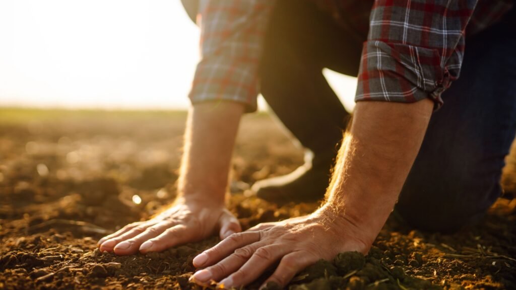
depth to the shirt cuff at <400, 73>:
0.630 metres
